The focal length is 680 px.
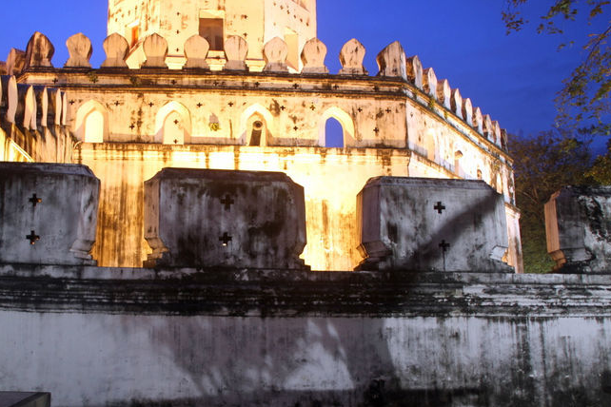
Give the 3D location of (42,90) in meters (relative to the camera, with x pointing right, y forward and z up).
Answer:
(-4.03, 10.20, 1.73)

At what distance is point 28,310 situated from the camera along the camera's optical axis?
20.4 feet

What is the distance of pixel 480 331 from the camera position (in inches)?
280

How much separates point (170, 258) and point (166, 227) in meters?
0.31

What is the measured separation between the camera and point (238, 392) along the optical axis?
6.45m

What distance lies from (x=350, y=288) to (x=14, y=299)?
326 centimetres

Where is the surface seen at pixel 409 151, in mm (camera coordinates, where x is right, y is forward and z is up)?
(1870, 12426, 933)

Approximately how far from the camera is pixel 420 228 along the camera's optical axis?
285 inches

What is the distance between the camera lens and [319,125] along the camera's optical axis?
12.4 metres

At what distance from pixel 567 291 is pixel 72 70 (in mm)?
8955

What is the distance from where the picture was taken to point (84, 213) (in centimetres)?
650

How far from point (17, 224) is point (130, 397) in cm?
198

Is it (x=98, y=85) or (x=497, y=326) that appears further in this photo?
(x=98, y=85)

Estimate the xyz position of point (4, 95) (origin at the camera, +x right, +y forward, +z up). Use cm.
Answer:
(-369, 812, 133)

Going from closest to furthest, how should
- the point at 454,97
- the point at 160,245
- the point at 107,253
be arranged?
the point at 160,245 < the point at 107,253 < the point at 454,97

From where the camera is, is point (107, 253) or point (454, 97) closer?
point (107, 253)

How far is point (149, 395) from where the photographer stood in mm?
6292

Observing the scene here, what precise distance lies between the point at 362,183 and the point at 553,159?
15.3m

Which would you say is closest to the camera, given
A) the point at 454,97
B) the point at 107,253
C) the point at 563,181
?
the point at 107,253

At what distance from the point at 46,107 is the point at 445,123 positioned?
832cm

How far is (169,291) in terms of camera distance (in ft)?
21.3

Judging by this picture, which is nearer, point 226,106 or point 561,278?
point 561,278

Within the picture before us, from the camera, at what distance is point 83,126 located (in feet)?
39.6
